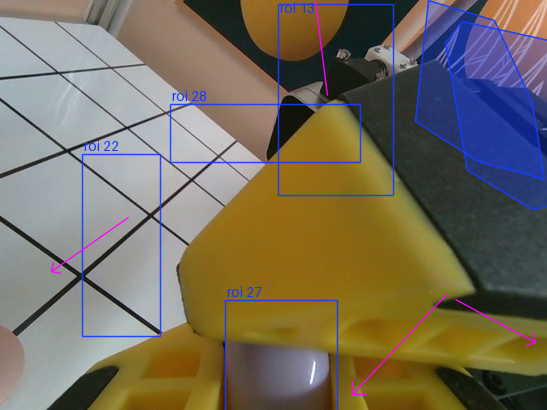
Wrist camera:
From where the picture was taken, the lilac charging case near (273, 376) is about 6.3 cm away.
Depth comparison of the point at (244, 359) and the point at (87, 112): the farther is the point at (87, 112).
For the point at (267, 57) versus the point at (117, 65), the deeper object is the point at (267, 57).
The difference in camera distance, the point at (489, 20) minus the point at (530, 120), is 42.3 cm.
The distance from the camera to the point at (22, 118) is 31.6 cm.
